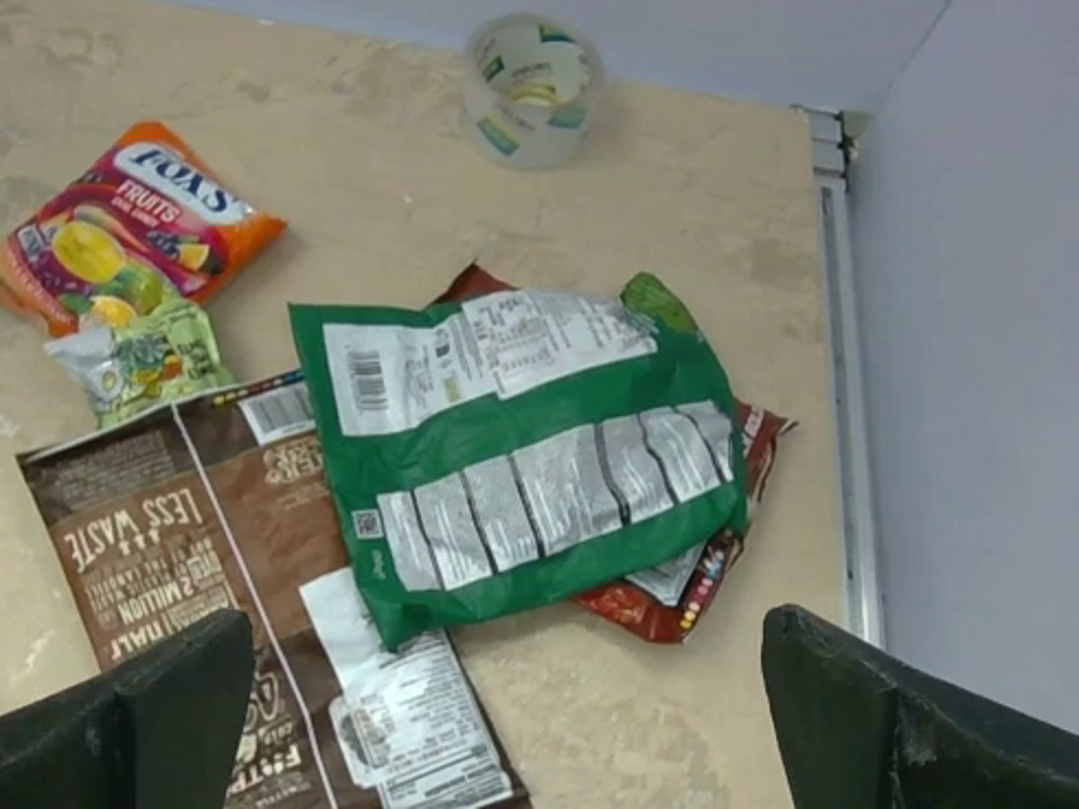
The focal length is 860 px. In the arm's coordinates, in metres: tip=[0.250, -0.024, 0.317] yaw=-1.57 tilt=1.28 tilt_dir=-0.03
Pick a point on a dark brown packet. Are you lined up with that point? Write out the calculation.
Dark brown packet: pixel (158, 542)
Where the gripper would land if lowered vertically: (450, 790)
Gap right in the picture: about -0.150 m
Gap up in the picture: about 0.116 m
Picture right, in the arm's axes = (cos(yaw), sin(yaw)) = (cos(-1.57), sin(-1.57)) = (0.001, -1.000)
Picture up, in the arm's axes = (-sin(yaw), cos(yaw)) = (1.000, 0.001)
Move = gap right * picture right + gap up * picture up = -0.150 * (0.001, -1.000) + 0.116 * (1.000, 0.001) = (0.116, 0.150) m
Goal = tip + move = (0.250, -0.024) + (0.116, 0.150) = (0.366, 0.126) m
Length of the move = sqrt(0.116^2 + 0.150^2) = 0.190 m
Lined up (within 0.02 m)? 0.190 >= 0.02, so no
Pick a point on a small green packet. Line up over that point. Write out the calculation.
Small green packet: pixel (534, 443)
Where the gripper would land if lowered vertically: (450, 790)
Gap right in the picture: about 0.039 m
Gap up in the picture: about 0.174 m
Picture right, in the arm's axes = (cos(yaw), sin(yaw)) = (cos(-1.57), sin(-1.57)) = (0.001, -1.000)
Picture up, in the arm's axes = (-sin(yaw), cos(yaw)) = (1.000, 0.001)
Move = gap right * picture right + gap up * picture up = 0.039 * (0.001, -1.000) + 0.174 * (1.000, 0.001) = (0.174, -0.039) m
Goal = tip + move = (0.250, -0.024) + (0.174, -0.039) = (0.424, -0.063) m
Length of the move = sqrt(0.174^2 + (-0.039)^2) = 0.178 m
Already lined up (within 0.02 m)? 0.178 >= 0.02, so no
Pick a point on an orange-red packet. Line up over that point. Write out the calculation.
Orange-red packet: pixel (143, 233)
Where the gripper would land if lowered vertically: (450, 790)
Gap right in the picture: about -0.185 m
Gap up in the picture: about 0.301 m
Picture right, in the arm's axes = (cos(yaw), sin(yaw)) = (cos(-1.57), sin(-1.57)) = (0.001, -1.000)
Picture up, in the arm's axes = (-sin(yaw), cos(yaw)) = (1.000, 0.001)
Move = gap right * picture right + gap up * picture up = -0.185 * (0.001, -1.000) + 0.301 * (1.000, 0.001) = (0.301, 0.185) m
Goal = tip + move = (0.250, -0.024) + (0.301, 0.185) = (0.551, 0.161) m
Length of the move = sqrt(0.301^2 + 0.185^2) = 0.353 m
Already lined up (within 0.02 m)? 0.353 >= 0.02, so no
